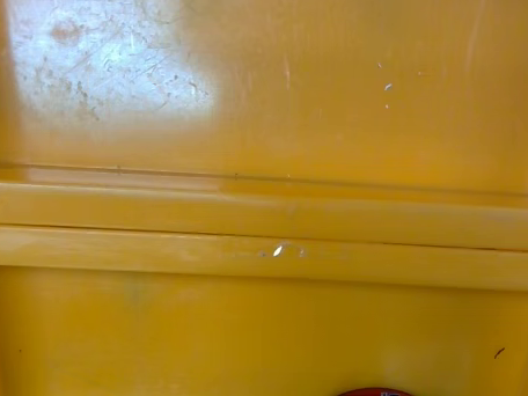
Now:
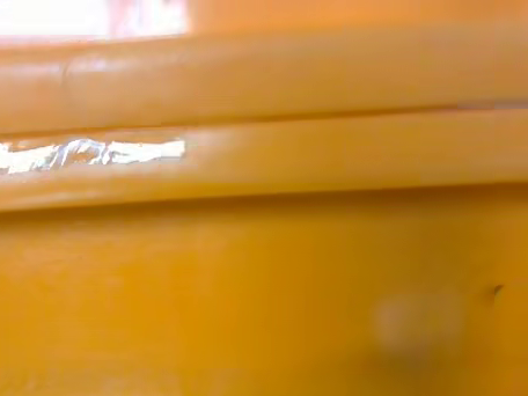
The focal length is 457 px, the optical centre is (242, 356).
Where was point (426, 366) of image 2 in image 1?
out of view
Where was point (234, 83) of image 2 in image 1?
[382, 224]
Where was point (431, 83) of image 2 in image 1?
[487, 236]
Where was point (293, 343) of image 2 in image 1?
[357, 374]
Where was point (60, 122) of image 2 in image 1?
[281, 232]
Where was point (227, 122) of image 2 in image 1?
[374, 243]
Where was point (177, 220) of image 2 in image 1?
[292, 281]
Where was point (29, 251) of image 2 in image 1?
[184, 290]
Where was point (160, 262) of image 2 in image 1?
[274, 307]
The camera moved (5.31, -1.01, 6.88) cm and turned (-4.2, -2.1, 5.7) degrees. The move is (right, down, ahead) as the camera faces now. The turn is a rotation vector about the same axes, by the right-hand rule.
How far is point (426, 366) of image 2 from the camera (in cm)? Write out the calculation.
Same point in image 1: out of view, so can't triangulate
Depth ≈ 19.3 cm
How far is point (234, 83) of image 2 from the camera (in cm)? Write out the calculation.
Same point in image 1: (382, 224)
Lens distortion: small
Without the rotation = (382, 224) rotated by (4.2, 2.1, -5.7) degrees = (388, 170)
Shift in x = 388 - 234 = 154 px
Pixels from centre = 388 - 242 = 146 px
Depth = (focal length · move right - pixels from centre · move ahead) / shift = (457 · 5.31 - 146 · 6.88) / 154 = (2426.67 - 1004.48) / 154 = 1422.19 / 154 = 9.2 cm
